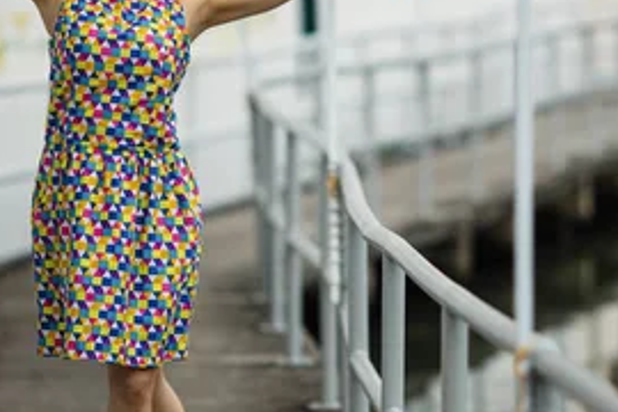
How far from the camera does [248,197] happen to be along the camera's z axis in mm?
25944

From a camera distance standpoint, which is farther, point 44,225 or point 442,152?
point 442,152

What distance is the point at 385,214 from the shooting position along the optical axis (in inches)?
978

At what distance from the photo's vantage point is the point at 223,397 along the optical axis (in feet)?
46.8

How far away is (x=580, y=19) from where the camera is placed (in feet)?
144

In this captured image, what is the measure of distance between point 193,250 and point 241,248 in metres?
12.7

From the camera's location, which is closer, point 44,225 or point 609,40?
point 44,225

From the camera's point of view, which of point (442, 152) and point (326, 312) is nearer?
point (326, 312)

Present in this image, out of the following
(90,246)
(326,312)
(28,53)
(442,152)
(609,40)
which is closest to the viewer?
(90,246)

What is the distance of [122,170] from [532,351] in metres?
2.11

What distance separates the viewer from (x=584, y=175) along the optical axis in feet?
101

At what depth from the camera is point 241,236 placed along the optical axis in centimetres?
2226

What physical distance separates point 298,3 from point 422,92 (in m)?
3.46

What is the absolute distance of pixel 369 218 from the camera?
10.2 metres

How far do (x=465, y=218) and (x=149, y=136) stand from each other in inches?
654

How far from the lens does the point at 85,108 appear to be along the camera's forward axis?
336 inches

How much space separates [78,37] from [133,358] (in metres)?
0.77

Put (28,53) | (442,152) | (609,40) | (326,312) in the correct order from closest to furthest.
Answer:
(326,312) → (28,53) → (442,152) → (609,40)

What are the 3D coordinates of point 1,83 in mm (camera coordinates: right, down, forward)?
(-1793, -713, 21067)

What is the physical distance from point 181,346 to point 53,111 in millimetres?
644

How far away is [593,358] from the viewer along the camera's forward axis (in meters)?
22.2

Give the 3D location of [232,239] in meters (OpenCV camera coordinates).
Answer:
(-0.47, 0.20, 22.12)

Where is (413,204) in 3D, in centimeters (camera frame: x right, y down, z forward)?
(74, -1, 2556)
